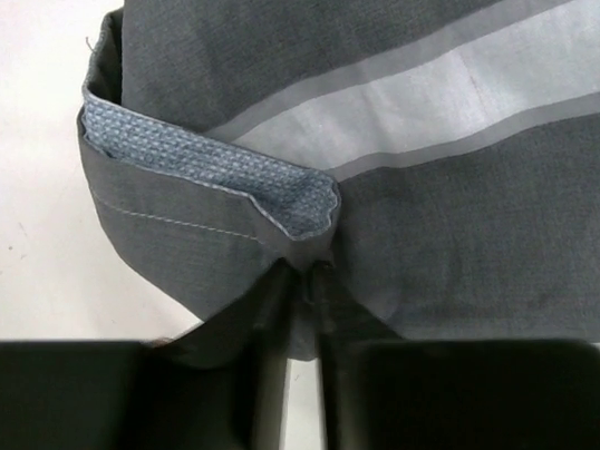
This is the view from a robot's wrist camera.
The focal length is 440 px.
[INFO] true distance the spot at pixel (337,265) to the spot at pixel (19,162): 273 millimeters
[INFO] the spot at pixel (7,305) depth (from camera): 383 millimeters
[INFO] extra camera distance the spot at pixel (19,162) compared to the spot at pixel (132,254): 152 millimeters
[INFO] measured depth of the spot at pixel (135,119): 138 millimeters
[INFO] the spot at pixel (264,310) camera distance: 96 millimeters
